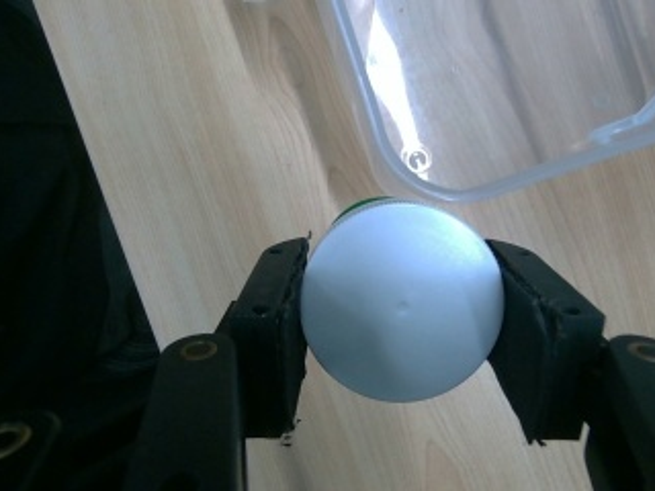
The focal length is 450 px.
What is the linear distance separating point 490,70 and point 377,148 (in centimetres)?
8.3

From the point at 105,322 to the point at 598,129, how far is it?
0.383 m

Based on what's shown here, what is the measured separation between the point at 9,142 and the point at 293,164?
0.184m

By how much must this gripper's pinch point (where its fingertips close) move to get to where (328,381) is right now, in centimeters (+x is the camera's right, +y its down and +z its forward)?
(-1.5, 7.5, 15.5)

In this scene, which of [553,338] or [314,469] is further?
[314,469]

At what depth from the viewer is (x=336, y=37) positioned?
0.266m

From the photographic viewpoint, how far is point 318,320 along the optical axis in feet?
0.283

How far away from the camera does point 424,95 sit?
264 mm

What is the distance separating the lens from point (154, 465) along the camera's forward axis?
5.0 cm

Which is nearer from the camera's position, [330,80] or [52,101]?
[330,80]

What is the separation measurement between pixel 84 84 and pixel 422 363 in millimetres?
274

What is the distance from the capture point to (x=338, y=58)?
266mm

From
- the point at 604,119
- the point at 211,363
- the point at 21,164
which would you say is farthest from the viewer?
the point at 21,164

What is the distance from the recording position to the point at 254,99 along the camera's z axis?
0.268 meters

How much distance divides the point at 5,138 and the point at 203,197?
13.7cm

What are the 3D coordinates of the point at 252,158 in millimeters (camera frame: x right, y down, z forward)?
(-44, -52, 268)

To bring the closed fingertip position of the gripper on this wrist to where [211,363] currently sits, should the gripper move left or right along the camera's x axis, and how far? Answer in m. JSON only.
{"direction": "left", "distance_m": 0.033}

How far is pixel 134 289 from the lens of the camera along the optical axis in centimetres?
36.2

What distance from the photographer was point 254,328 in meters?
0.073

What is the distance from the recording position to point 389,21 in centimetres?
26.5

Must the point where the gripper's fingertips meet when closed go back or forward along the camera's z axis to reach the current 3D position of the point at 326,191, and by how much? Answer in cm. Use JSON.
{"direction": "forward", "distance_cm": 15.5}

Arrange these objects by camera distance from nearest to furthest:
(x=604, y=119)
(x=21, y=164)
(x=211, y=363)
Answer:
(x=211, y=363)
(x=604, y=119)
(x=21, y=164)

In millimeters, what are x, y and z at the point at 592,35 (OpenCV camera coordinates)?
(163, -129, 261)

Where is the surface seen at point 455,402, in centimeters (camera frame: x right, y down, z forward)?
(7.8, 9.5, 26.4)

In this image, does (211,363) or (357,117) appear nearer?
(211,363)

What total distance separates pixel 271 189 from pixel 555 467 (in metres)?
0.242

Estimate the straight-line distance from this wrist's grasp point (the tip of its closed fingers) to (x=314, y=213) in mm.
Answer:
160
